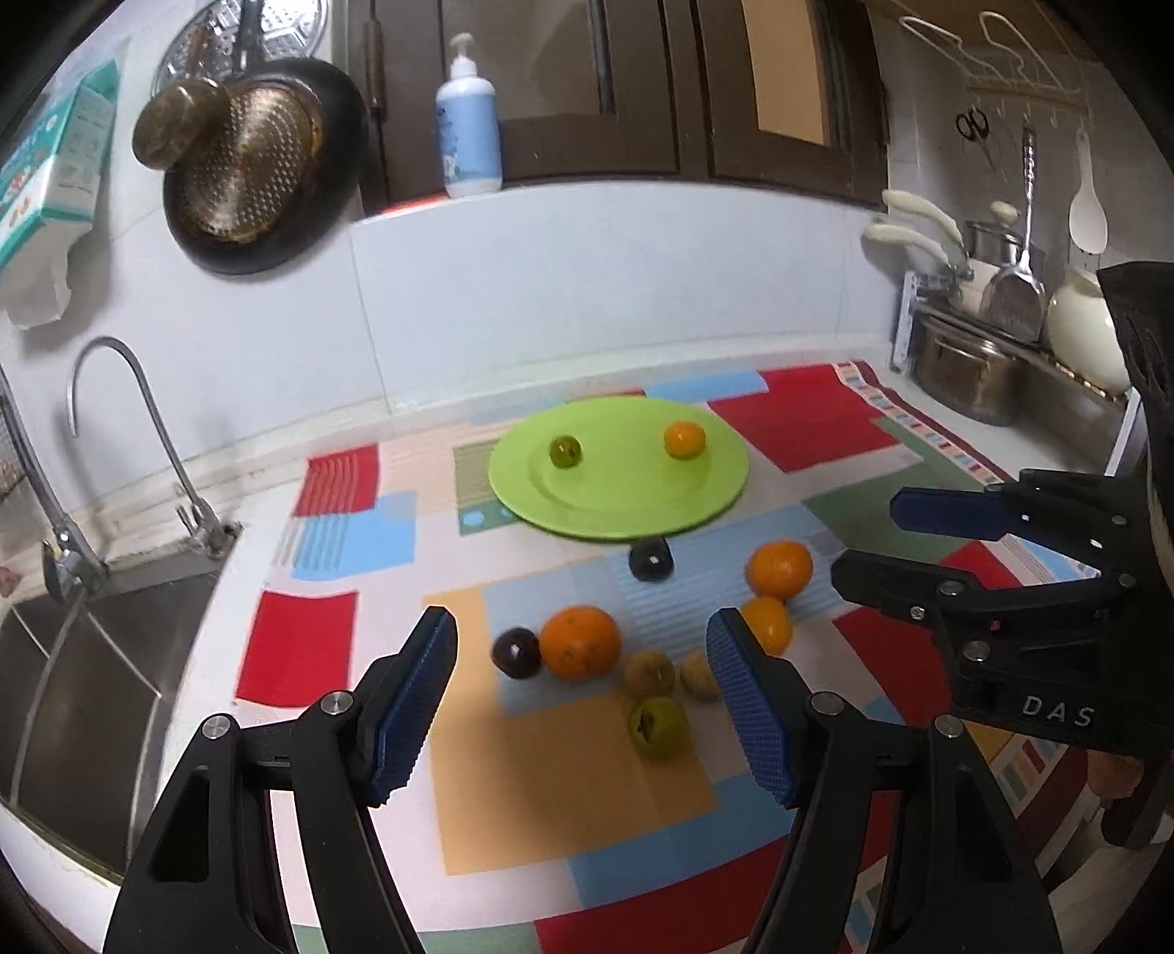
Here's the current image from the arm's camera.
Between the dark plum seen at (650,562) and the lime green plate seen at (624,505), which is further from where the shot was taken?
lime green plate

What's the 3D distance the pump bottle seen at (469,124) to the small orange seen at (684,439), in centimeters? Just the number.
36.6

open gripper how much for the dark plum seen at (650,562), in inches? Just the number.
1.1

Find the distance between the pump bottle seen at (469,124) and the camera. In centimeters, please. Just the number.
30.7

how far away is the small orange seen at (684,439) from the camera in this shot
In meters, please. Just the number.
0.377

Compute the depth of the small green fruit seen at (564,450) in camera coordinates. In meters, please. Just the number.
0.380

